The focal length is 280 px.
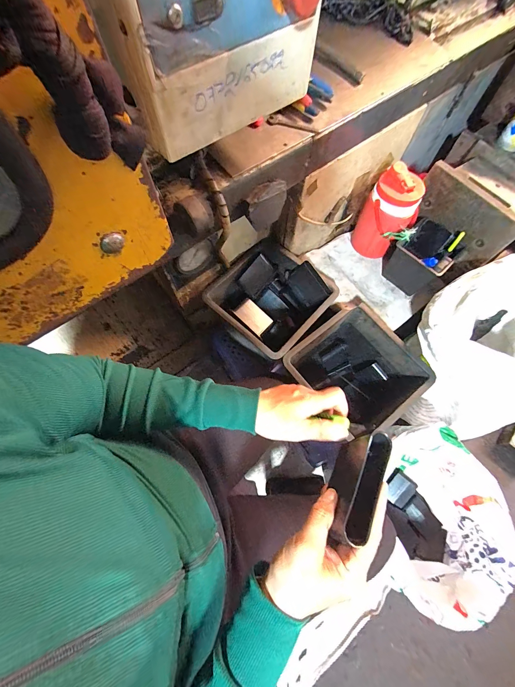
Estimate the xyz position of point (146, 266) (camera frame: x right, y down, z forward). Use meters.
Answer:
(-0.159, -0.111, 0.403)

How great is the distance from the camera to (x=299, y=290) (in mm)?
755

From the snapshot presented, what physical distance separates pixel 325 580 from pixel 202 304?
2.382 ft

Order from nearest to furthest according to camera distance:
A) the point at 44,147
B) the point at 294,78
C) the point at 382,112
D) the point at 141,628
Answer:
the point at 141,628
the point at 44,147
the point at 294,78
the point at 382,112

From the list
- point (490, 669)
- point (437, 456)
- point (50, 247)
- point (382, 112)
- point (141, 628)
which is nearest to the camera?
point (141, 628)

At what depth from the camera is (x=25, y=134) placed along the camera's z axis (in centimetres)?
21.2

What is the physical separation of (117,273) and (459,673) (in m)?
1.408

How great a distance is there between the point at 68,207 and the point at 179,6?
19.8cm

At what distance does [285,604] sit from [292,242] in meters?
0.717

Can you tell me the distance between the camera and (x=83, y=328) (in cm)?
81.4

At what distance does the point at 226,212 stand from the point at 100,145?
280mm

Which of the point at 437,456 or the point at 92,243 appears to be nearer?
the point at 92,243

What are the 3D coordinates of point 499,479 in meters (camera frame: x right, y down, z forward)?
(0.879, 0.494, 1.017)

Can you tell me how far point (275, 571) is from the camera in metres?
0.251

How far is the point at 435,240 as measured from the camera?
70.8cm

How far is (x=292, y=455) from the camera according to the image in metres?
1.034

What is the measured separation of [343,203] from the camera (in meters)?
0.752

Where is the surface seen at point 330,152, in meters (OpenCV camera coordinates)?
(0.147, -0.387, 0.567)

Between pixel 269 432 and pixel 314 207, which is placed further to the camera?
pixel 314 207

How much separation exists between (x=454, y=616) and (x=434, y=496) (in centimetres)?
33.2

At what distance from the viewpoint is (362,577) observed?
24.2 centimetres

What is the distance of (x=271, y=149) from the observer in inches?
18.57
